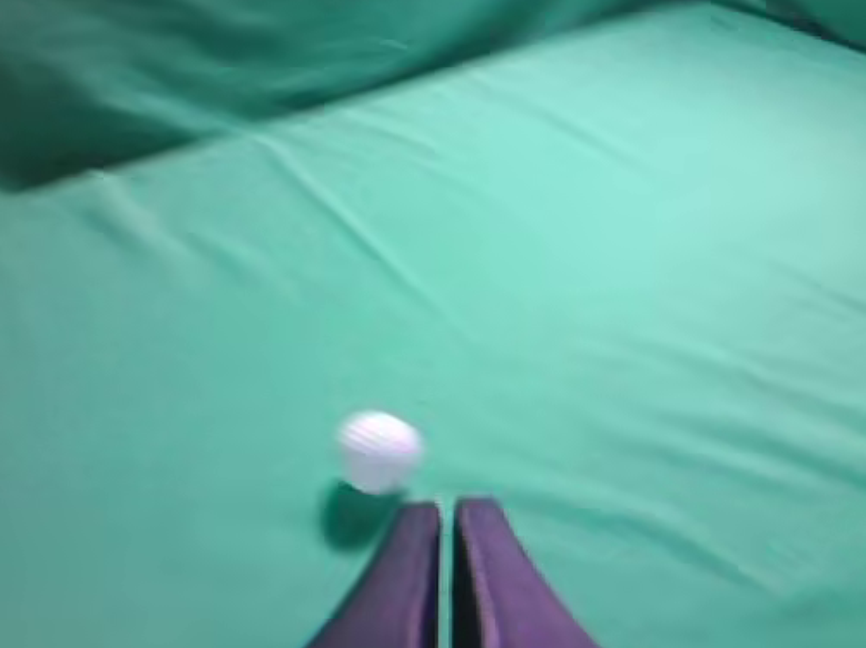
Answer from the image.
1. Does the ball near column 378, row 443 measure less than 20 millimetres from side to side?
no
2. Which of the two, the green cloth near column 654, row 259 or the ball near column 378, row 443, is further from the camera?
the green cloth
